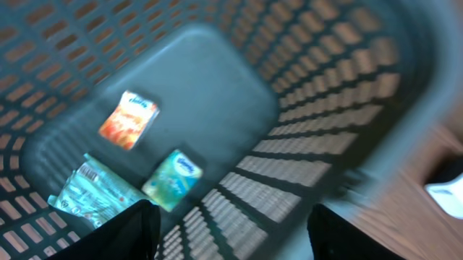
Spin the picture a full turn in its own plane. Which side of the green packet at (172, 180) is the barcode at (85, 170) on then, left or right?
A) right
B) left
B) left
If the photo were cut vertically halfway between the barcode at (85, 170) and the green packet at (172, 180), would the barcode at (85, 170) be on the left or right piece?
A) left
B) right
A) left
